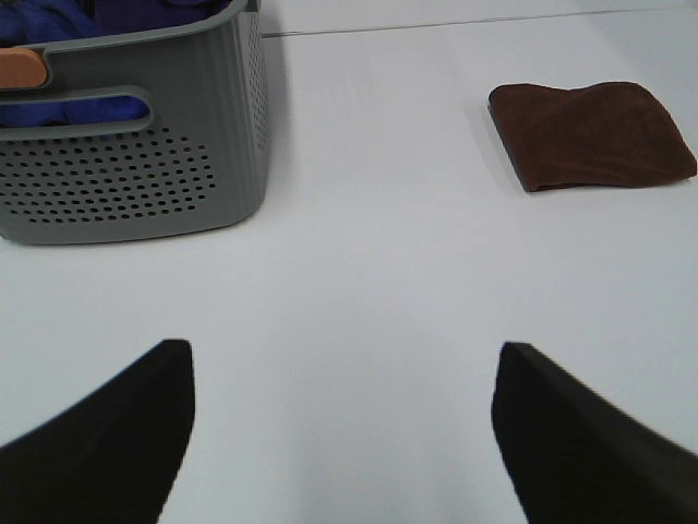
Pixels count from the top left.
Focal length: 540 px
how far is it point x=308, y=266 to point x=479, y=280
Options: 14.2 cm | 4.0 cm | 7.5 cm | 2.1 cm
14.2 cm
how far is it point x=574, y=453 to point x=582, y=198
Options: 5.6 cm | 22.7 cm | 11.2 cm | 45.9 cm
45.9 cm
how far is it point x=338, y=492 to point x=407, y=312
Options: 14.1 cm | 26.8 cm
14.1 cm
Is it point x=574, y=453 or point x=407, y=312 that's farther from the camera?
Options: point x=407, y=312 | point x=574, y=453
point x=407, y=312
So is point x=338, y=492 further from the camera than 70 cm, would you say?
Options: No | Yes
No
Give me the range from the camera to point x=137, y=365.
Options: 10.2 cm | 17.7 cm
10.2 cm
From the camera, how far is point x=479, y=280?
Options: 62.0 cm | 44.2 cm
44.2 cm
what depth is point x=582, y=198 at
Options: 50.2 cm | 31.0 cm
50.2 cm
